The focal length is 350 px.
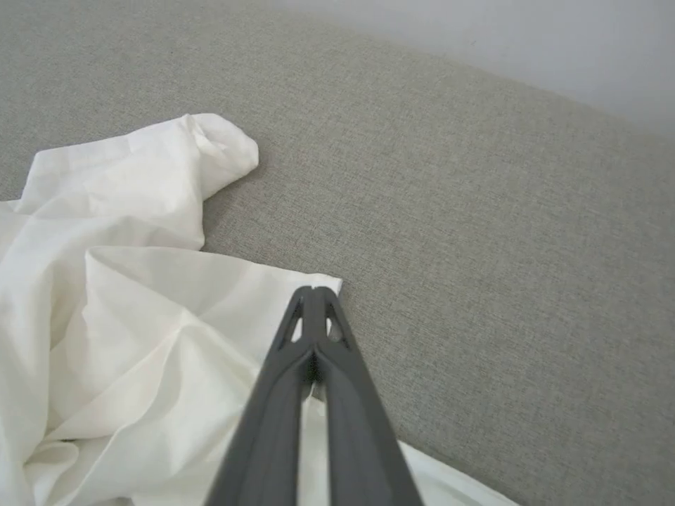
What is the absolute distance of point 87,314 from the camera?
0.513 ft

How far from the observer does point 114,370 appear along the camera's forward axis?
0.156 metres

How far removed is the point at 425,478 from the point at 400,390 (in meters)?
0.042

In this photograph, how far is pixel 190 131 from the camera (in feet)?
0.744

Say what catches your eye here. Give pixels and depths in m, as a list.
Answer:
- garment (100,301): 0.155 m

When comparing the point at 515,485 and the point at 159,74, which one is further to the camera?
the point at 159,74

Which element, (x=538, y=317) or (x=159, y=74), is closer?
(x=538, y=317)

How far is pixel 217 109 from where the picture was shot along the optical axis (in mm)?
268

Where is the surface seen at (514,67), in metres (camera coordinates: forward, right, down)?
(0.391, 0.197, -0.207)

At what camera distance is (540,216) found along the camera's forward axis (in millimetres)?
234

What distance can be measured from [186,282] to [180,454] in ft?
0.275

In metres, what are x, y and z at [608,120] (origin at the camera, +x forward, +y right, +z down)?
(0.277, 0.212, -0.104)

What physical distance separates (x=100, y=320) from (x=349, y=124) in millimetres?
207

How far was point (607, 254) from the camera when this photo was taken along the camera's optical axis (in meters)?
0.224

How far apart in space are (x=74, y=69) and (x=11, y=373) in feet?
0.948

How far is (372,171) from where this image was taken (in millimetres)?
245

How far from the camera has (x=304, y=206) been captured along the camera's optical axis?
233 mm

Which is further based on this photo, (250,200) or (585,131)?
(585,131)
